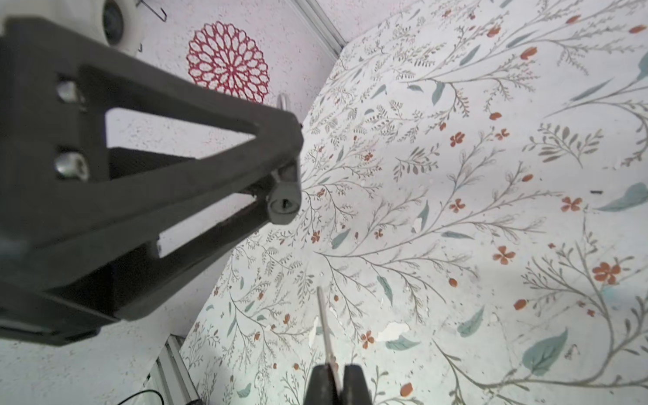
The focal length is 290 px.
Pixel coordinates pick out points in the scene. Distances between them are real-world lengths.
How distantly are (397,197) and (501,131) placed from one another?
0.377 feet

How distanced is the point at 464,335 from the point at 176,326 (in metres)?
0.572

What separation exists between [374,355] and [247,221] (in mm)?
183

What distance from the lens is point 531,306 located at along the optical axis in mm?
182

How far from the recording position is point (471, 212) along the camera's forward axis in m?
0.249

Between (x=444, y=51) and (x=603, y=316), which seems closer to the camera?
(x=603, y=316)

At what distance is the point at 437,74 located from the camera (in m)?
0.387

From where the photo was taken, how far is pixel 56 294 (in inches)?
3.12

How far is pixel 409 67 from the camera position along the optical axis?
1.469 feet

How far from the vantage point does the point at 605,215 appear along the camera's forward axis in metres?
0.179

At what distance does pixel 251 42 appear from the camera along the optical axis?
659 millimetres

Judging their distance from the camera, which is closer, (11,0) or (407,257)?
(11,0)

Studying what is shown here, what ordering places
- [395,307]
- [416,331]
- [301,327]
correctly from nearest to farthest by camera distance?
[416,331], [395,307], [301,327]

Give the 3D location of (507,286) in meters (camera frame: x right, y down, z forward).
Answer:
(0.130, 0.056, 0.199)

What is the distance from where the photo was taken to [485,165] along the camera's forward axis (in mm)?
263

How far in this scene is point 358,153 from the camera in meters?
0.427

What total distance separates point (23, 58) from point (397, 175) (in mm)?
311

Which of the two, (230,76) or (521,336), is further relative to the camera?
(230,76)

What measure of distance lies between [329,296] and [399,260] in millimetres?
91

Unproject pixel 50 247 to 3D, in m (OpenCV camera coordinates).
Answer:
(-0.056, 0.009, 0.063)

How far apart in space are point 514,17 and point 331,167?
28.6 centimetres

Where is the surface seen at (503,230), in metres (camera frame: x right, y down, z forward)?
(0.141, 0.020, 0.221)

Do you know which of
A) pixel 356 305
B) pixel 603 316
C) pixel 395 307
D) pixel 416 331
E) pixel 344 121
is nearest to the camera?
pixel 603 316
